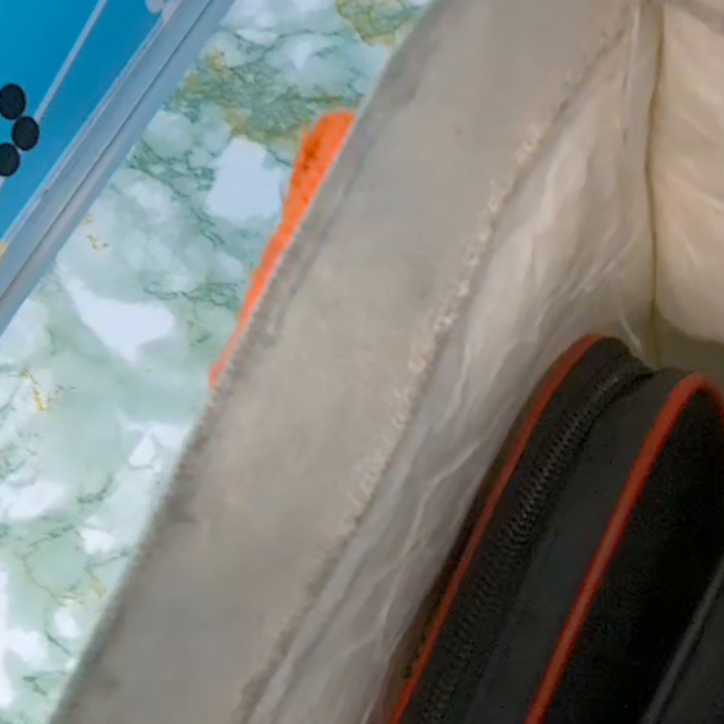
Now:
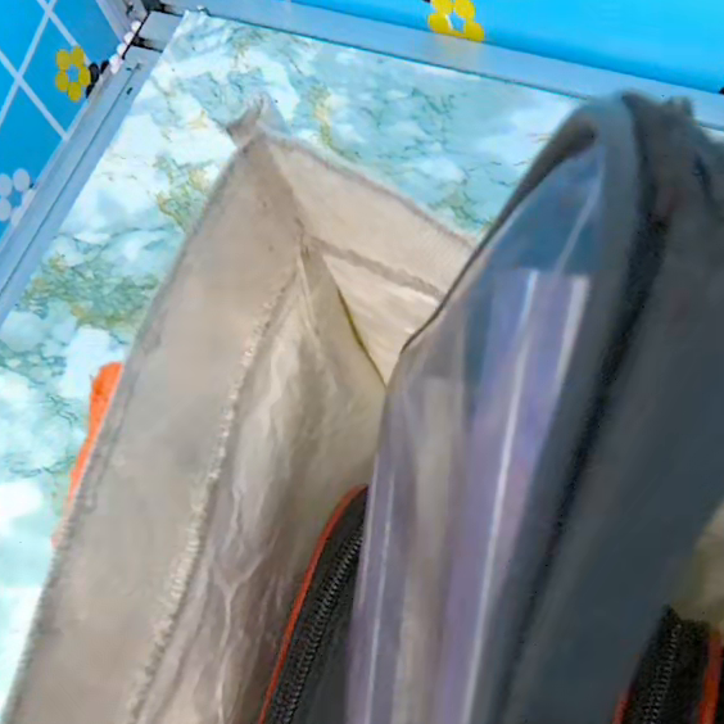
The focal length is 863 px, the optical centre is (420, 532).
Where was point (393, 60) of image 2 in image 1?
out of view
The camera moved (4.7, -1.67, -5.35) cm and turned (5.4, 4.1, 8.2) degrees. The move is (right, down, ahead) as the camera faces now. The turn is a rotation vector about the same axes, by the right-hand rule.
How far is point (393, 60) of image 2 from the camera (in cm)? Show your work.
Same point in image 1: out of view, so can't triangulate
Depth by eye ≈ 51.4 cm
